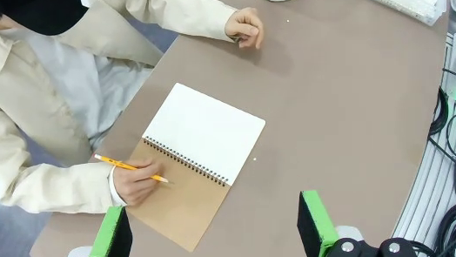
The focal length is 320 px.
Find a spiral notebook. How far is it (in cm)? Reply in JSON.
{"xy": [204, 138], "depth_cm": 60.9}
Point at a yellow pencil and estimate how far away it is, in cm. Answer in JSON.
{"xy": [128, 167], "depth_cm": 56.2}
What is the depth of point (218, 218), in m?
0.543
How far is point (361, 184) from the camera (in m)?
0.503
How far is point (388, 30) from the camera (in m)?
0.603
